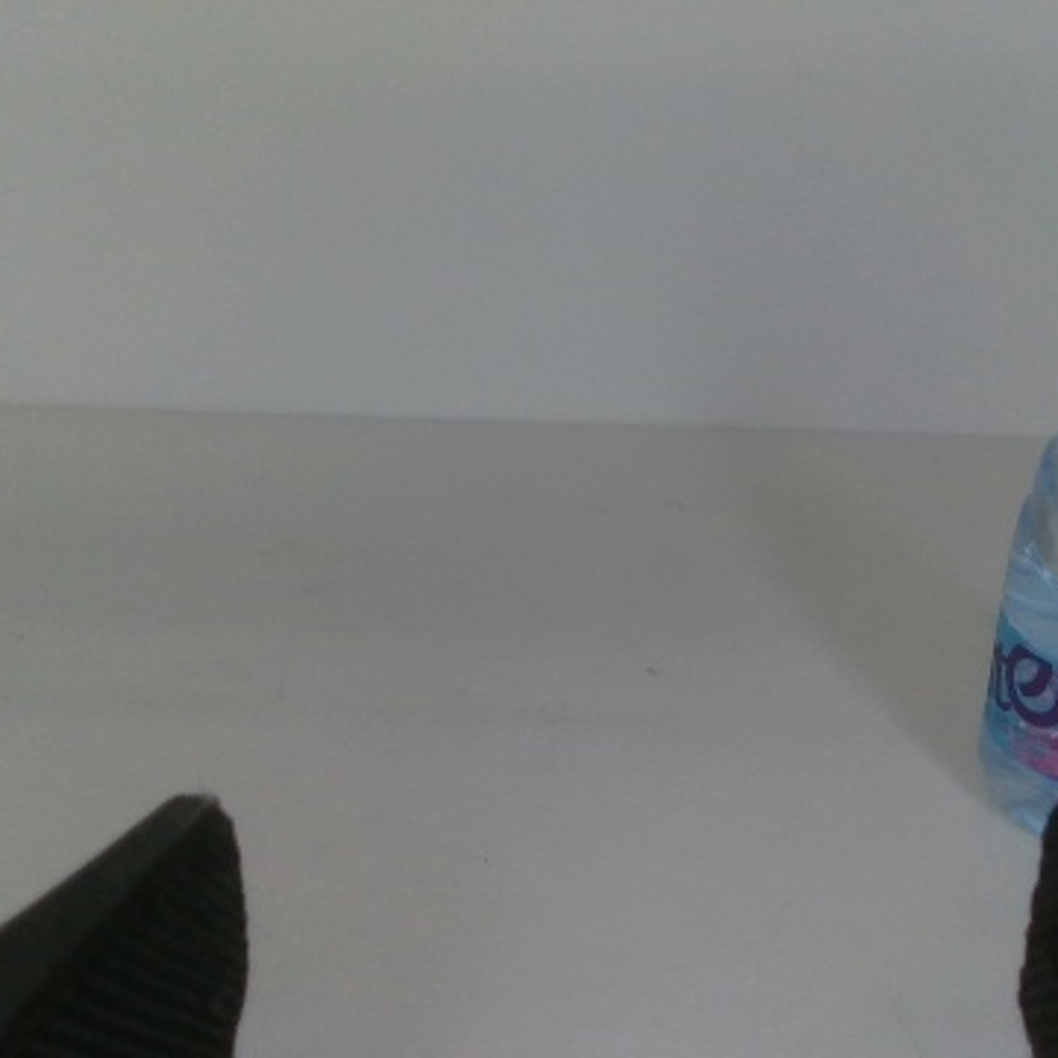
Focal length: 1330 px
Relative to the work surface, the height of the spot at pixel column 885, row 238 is 93 mm.
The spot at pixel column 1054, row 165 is 126 mm above the work surface.
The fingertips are 175 mm off the work surface.
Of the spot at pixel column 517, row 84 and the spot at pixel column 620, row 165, the spot at pixel column 620, row 165 is lower.
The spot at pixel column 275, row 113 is 142 mm above the work surface.
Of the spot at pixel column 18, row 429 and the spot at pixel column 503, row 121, the spot at pixel column 18, row 429 is lower.
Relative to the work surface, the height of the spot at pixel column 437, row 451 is 0 mm.
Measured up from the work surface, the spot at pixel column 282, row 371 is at 19 mm.
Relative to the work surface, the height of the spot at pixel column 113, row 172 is 114 mm.
